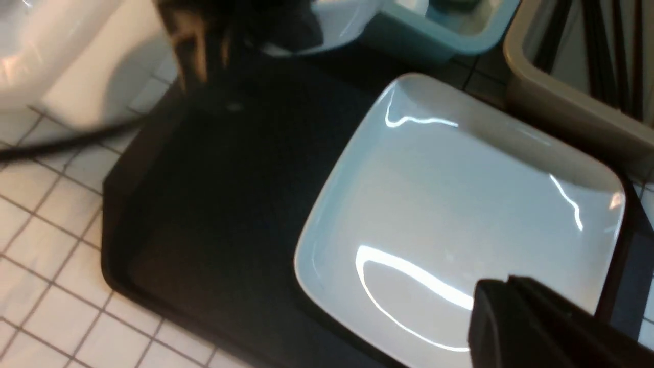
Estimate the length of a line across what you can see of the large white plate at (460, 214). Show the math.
Real span ≈ 25.1 cm
Opposite edges: (329, 176), (596, 310)
Span in the image = √((596 - 329)² + (310 - 176)²) = 299 px
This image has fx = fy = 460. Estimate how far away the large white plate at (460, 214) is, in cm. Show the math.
Depth = focal length · real span / span in the image = 460 · 25.1 / 299 = 38.6 cm
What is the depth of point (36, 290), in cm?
37.5
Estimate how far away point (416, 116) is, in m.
0.443
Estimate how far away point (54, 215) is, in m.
0.396
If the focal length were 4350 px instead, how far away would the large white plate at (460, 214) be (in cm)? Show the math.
Depth = focal length · real span / span in the image = 4350 · 25.1 / 299 = 365.2 cm
